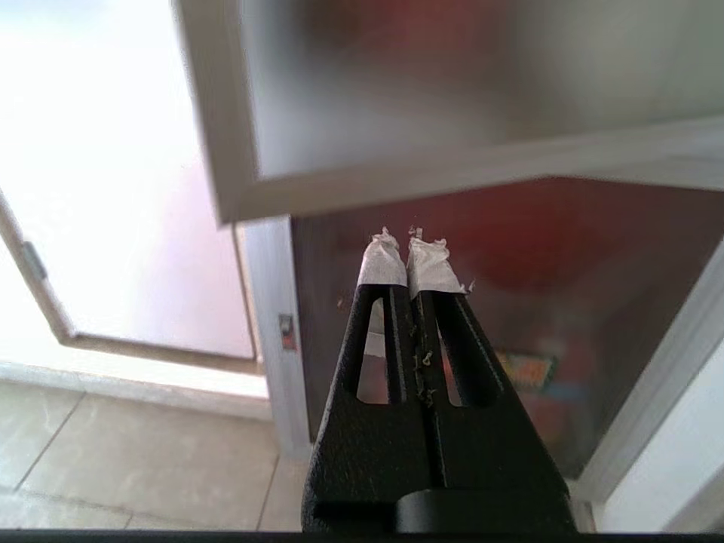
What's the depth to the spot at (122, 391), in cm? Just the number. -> 132.5
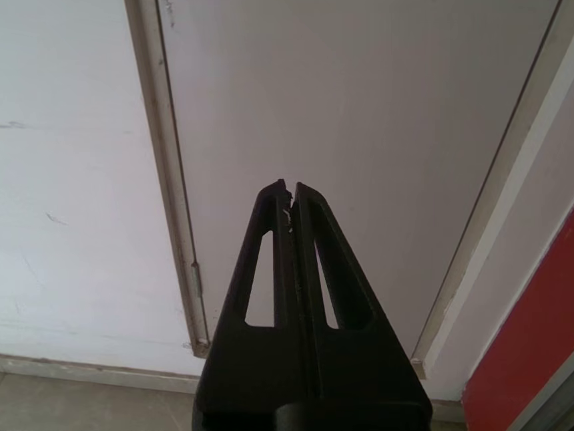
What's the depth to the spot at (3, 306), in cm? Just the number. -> 98.4
